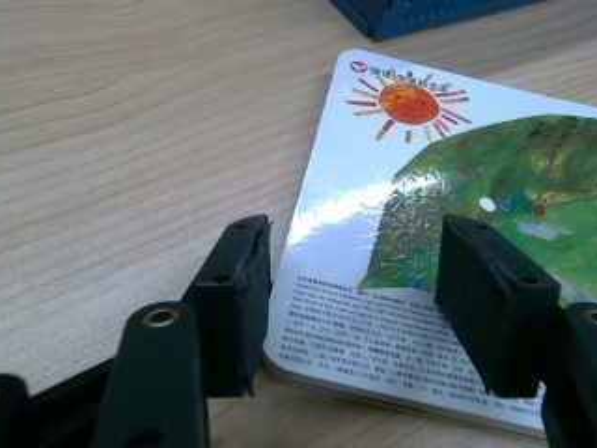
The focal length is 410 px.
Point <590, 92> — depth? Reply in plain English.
The camera sees point <590, 92> at a depth of 188 mm.

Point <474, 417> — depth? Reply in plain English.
The camera sees point <474, 417> at a depth of 97 mm.

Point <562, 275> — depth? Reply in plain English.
The camera sees point <562, 275> at a depth of 116 mm.

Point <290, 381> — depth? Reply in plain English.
The camera sees point <290, 381> at a depth of 100 mm.

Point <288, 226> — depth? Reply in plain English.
The camera sees point <288, 226> at a depth of 128 mm.

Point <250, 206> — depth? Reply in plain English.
The camera sees point <250, 206> at a depth of 131 mm.

